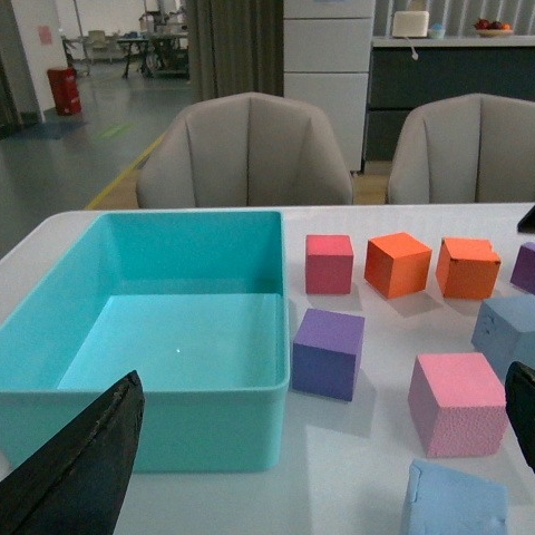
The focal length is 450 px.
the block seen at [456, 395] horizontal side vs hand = Right
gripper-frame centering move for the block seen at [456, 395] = Right by 13.5 centimeters, down by 18.5 centimeters
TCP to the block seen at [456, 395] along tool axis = 17.4 centimeters
